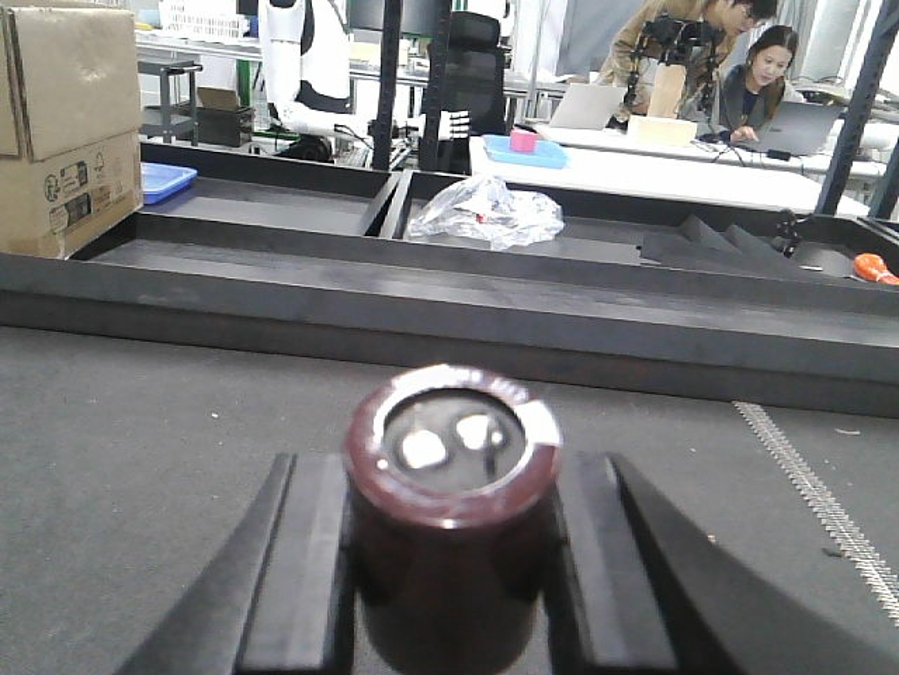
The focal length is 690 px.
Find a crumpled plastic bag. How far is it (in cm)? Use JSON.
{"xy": [485, 211], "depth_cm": 138.6}
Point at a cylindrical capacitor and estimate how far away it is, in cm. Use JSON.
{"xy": [453, 480], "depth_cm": 9.5}
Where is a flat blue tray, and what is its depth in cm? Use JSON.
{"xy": [166, 182], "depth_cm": 155.5}
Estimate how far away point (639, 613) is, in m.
0.085
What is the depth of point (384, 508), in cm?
9.2
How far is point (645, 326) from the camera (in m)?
0.701
